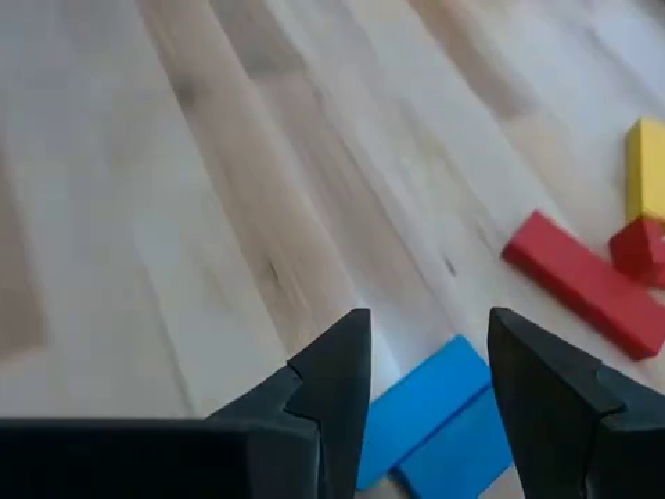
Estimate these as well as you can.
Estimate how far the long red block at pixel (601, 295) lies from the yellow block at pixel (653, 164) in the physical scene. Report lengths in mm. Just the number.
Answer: 103
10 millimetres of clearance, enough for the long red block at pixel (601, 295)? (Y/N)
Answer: N
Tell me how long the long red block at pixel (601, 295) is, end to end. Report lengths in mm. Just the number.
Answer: 89
